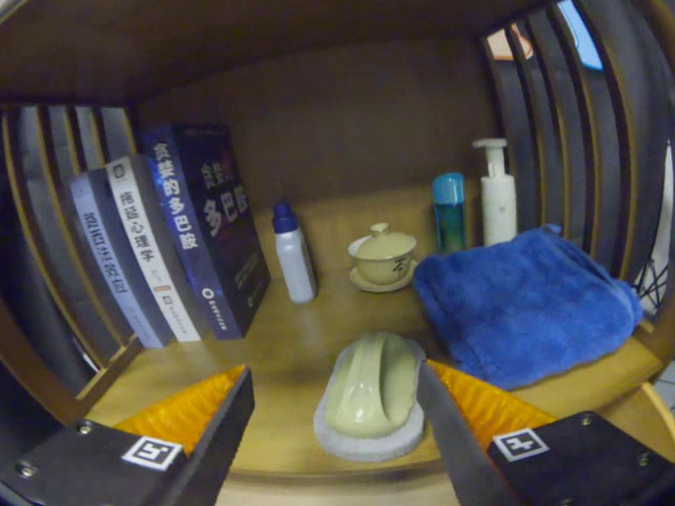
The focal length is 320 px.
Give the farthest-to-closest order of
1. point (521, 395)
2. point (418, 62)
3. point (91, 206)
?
1. point (418, 62)
2. point (91, 206)
3. point (521, 395)

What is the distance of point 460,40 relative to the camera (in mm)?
349

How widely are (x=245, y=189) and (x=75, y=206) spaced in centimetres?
24.0

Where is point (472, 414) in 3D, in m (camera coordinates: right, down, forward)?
(0.048, 0.066, 0.094)

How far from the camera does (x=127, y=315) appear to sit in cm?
31.8

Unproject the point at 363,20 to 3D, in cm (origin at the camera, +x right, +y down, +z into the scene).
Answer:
(3.1, -31.1, 27.9)

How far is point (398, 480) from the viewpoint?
0.154 meters

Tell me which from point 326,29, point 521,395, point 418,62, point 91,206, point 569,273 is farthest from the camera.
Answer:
point 418,62

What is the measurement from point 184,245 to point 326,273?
0.229 metres

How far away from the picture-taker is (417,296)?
36.7cm

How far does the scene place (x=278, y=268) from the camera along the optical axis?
0.479 m

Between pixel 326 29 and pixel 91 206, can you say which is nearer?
pixel 91 206

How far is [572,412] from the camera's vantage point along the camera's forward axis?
0.157 m

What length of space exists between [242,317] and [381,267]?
17.1cm

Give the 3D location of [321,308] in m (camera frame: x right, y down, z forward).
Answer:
(-0.019, 0.076, 0.381)

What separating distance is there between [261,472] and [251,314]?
231 millimetres

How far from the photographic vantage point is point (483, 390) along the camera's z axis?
0.362ft

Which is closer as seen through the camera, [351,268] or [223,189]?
[223,189]

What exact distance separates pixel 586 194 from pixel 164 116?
0.556 metres

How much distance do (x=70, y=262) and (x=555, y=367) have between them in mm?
457

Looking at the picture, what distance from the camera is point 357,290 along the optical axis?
407 mm

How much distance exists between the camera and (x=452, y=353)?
0.229 meters

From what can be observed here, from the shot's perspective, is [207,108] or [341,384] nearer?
[341,384]
